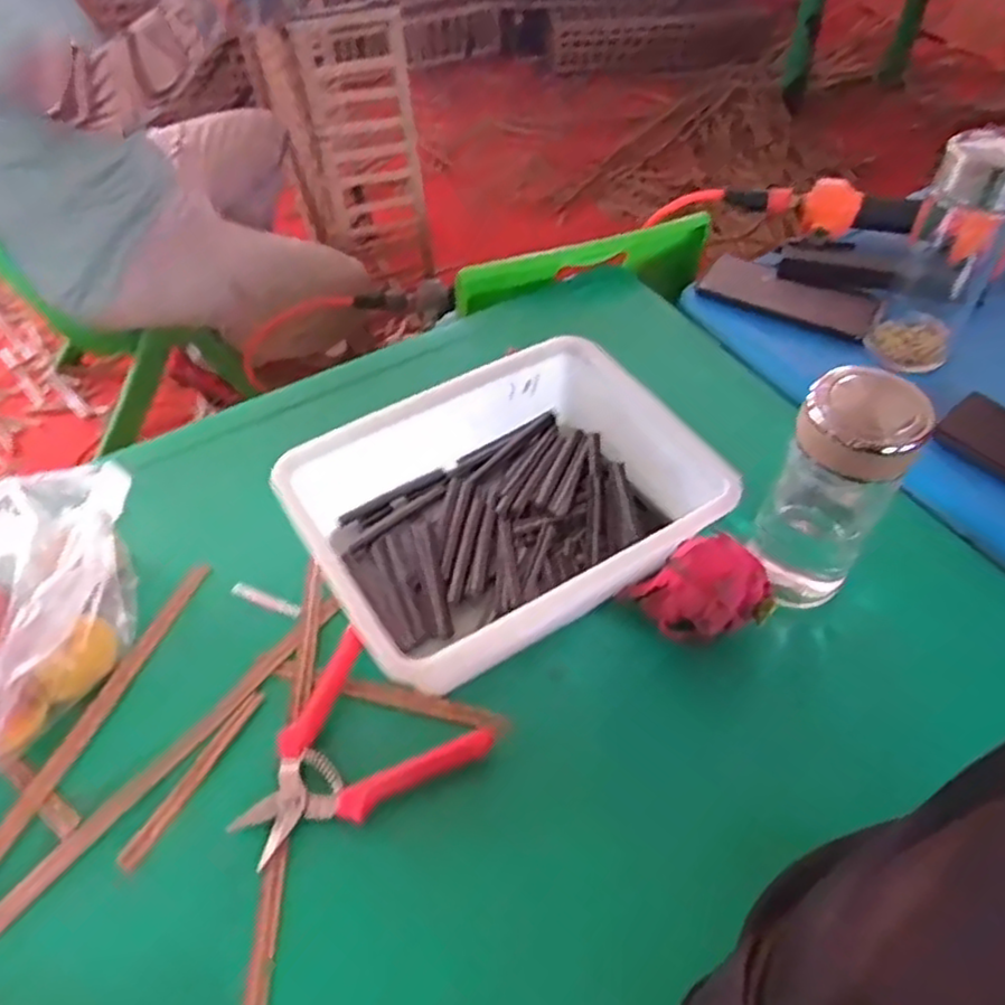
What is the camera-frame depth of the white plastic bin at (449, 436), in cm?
55.3
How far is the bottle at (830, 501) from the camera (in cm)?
49.3
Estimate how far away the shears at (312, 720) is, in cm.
45.7
